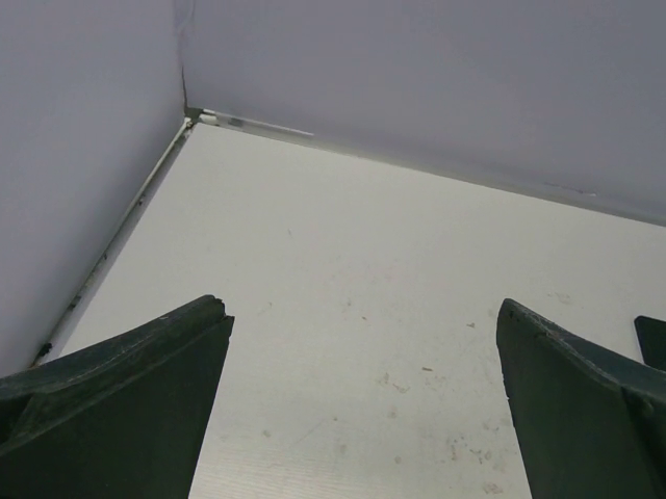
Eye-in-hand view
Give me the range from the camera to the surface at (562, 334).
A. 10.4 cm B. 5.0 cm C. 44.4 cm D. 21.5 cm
A. 10.4 cm
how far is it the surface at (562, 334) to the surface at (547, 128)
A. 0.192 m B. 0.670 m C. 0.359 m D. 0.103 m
B. 0.670 m
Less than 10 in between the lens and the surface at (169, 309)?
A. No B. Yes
A. No
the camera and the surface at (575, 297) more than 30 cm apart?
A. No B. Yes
B. Yes
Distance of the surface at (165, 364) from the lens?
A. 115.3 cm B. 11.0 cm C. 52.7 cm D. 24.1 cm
B. 11.0 cm
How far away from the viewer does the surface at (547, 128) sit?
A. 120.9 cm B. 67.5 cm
B. 67.5 cm
